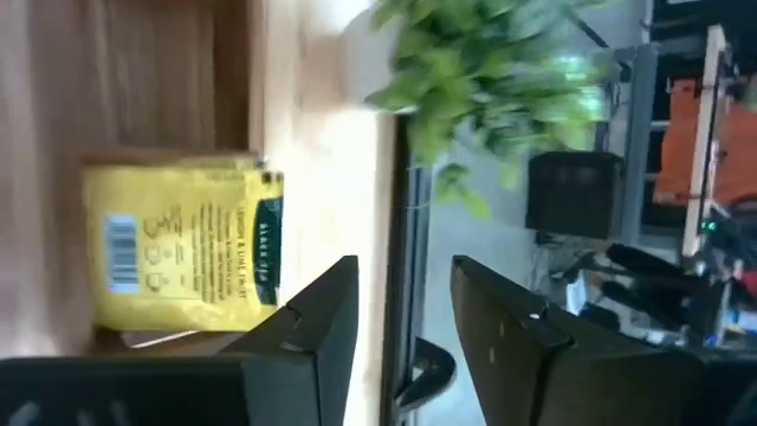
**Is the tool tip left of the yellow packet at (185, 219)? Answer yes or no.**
no

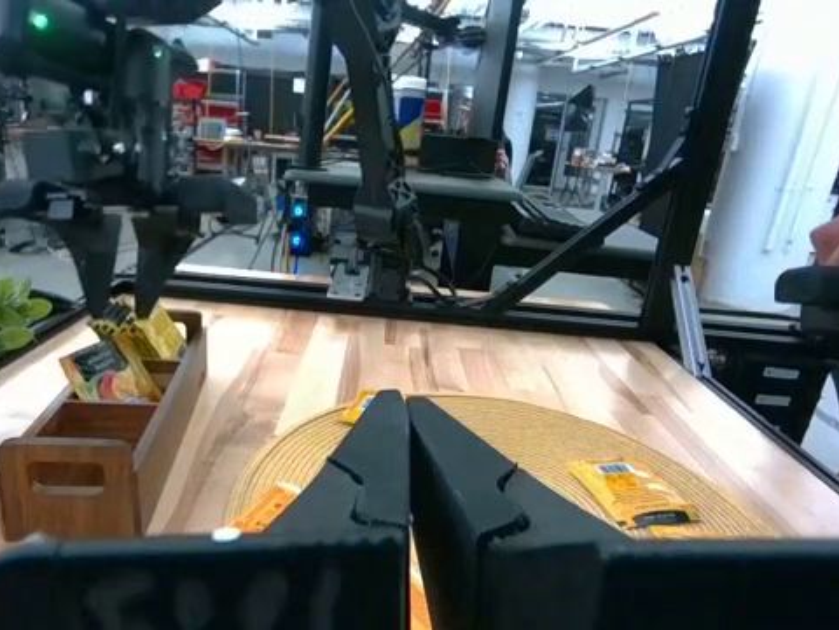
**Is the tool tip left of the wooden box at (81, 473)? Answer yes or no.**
no

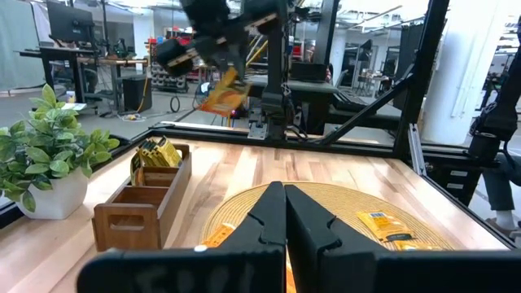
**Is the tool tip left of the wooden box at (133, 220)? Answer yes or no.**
no

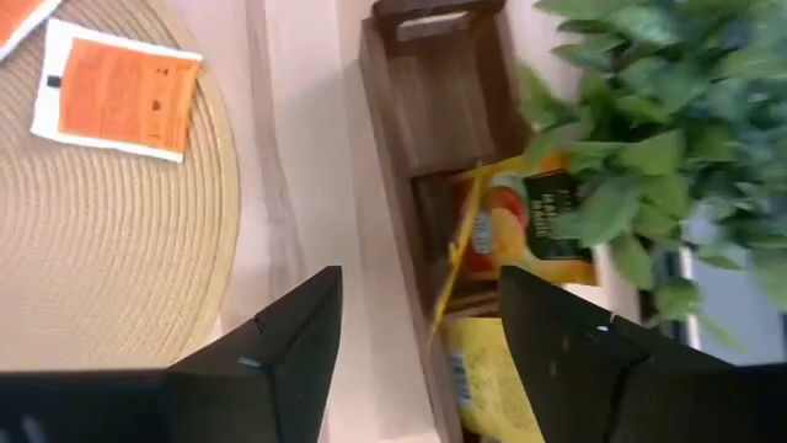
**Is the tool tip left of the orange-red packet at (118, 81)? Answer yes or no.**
no

